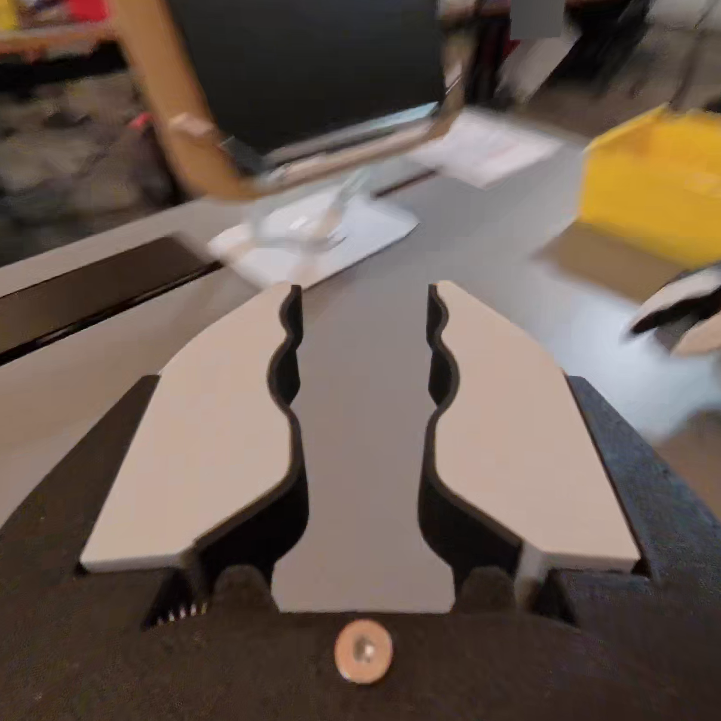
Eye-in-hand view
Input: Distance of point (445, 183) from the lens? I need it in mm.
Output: About 724 millimetres.
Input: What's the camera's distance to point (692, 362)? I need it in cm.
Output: About 44.6 centimetres.
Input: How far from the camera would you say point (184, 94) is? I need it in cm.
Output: About 36.7 centimetres.
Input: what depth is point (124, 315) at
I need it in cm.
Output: About 50.4 centimetres.
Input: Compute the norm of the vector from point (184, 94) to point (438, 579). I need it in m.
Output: About 0.399 metres.
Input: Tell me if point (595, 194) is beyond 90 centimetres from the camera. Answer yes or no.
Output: No.
